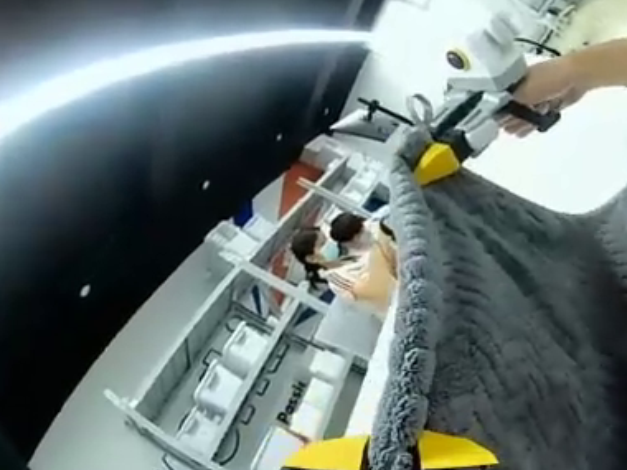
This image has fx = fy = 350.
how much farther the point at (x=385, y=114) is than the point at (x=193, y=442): 0.42 m
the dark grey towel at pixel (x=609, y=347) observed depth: 0.16 m
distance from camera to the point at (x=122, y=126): 2.05 m
